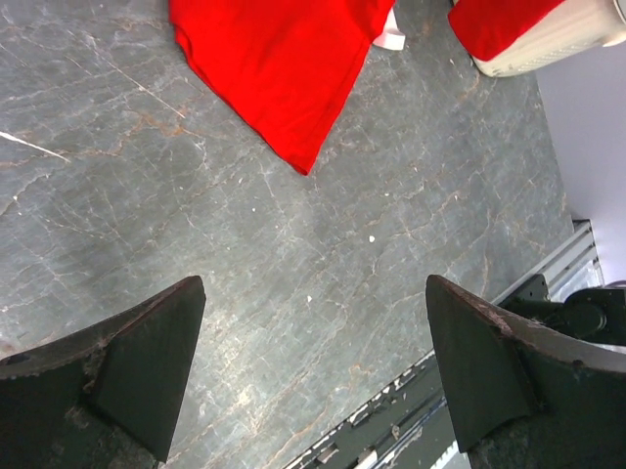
<question>What depth would a depth sensor at the camera report for the surface at (422,305)?</question>
<answer>I'd say 43.8 cm.</answer>
<question>Along the optical axis, what's the offset from the surface at (494,73) to the surface at (576,63)?</question>
<answer>Something like 9.6 cm.</answer>
<question>Work out how much farther the surface at (466,130) lies from the camera than the surface at (23,51) does.</question>
<answer>The surface at (466,130) sits 26.9 cm further back.</answer>
<question>Could you figure out which of the surface at (450,158) and the surface at (371,303) is farther away?</question>
<answer>The surface at (450,158) is farther.</answer>
<question>How far is the surface at (450,158) away from the surface at (494,73)?</question>
<answer>About 16.0 cm, straight-line.</answer>
<question>How far would I have to move to get from the surface at (466,130) to the surface at (576,63) in a straight line?</question>
<answer>About 29.8 cm.</answer>
<question>Give an estimate of the distance between the surface at (371,303) and the surface at (422,305).</question>
<answer>Best guess: 7.7 cm.</answer>
